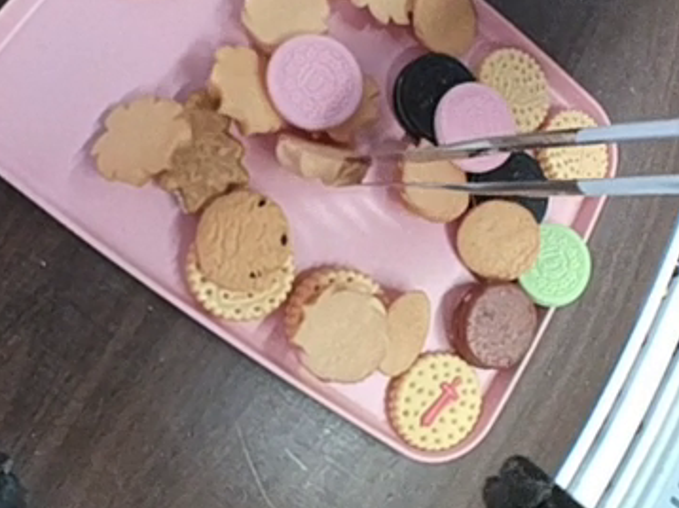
[request] From the viewpoint of someone facing the lens, which side is the dark red round cookie at column 492, row 332 on when compared to the small tan cookie at column 139, row 143, right or left?
[reply] Left.
[request] Suppose a robot labels objects in order along a horizontal pass, and the dark red round cookie at column 492, row 332 gets a later label than the small tan cookie at column 139, row 143. Did it start at the right or left?
[reply] Left.
